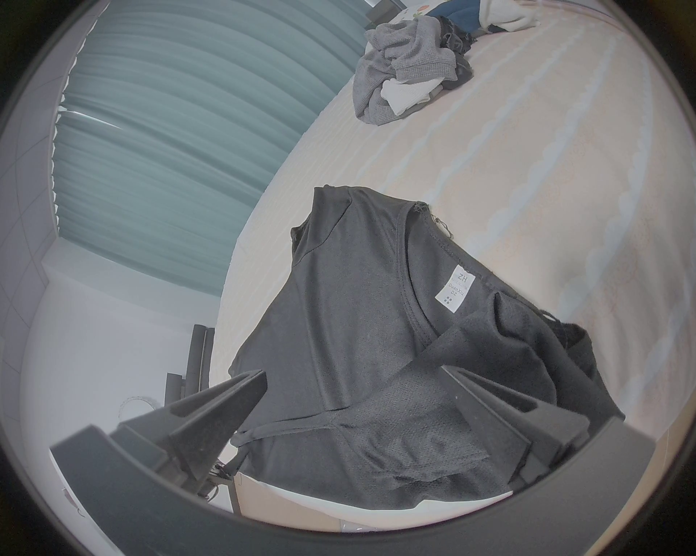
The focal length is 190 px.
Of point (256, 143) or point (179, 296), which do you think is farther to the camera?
point (179, 296)

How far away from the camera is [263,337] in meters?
0.348

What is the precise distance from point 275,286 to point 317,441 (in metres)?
0.303

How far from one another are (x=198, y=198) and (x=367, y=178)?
1.757 metres

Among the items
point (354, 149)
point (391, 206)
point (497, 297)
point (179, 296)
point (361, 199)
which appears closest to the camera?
point (497, 297)

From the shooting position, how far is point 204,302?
2096mm

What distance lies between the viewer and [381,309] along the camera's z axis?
17.3 cm

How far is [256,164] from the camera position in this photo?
1240mm

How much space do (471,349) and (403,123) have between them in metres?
0.330

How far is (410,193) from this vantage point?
0.195m

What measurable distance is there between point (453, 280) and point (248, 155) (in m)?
1.631

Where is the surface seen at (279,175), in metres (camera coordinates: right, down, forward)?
(-0.391, -0.591, 0.967)

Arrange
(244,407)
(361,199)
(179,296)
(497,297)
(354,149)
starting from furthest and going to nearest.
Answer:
(179,296) → (354,149) → (361,199) → (497,297) → (244,407)

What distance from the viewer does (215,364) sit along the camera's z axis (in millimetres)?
694

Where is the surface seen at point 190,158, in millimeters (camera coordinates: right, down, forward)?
(-1218, -926, 1026)

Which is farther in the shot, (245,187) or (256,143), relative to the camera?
(245,187)

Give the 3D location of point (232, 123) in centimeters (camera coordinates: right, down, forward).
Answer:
(-82.0, -109.9, 95.9)

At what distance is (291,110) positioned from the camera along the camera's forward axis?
40.02 inches

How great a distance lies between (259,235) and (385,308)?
2.348 ft

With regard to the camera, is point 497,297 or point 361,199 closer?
point 497,297

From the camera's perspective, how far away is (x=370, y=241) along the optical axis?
21.0 cm

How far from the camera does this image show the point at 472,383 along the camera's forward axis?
0.063m

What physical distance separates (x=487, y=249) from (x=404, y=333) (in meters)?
0.094
